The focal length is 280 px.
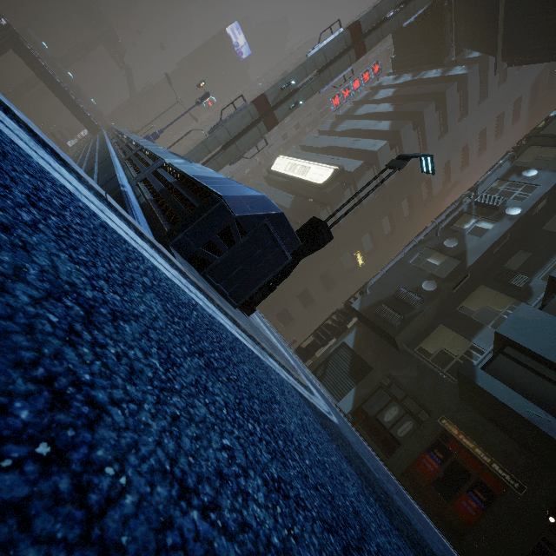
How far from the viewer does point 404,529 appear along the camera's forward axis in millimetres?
3381

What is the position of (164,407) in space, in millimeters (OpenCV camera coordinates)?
(-413, 470, 1014)

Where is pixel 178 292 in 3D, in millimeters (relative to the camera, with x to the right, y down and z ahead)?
(-927, 134, 2592)

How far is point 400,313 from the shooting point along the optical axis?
13.6m

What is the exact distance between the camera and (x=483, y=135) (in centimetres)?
3181

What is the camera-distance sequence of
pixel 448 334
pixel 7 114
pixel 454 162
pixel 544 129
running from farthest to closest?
pixel 454 162 → pixel 544 129 → pixel 448 334 → pixel 7 114

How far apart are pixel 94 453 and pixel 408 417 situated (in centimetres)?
1443

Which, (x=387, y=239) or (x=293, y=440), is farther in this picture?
(x=387, y=239)

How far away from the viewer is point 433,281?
1370 cm

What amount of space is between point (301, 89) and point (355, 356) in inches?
742

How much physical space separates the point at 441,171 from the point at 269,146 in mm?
28037

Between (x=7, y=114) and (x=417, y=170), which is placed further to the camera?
(x=417, y=170)

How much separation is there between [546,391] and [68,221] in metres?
12.3

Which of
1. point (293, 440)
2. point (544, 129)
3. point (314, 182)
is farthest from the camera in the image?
point (314, 182)

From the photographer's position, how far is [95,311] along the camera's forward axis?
1104 mm

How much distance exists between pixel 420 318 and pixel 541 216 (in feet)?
29.9

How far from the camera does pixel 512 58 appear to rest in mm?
20406

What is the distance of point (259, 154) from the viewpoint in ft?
156

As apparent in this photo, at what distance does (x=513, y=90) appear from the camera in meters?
30.5

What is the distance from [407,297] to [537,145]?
41.5 ft

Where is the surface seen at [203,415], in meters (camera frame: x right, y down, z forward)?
(-0.33, 0.60, 1.22)

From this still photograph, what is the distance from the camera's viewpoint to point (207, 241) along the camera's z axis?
492 centimetres

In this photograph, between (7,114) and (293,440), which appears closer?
(293,440)
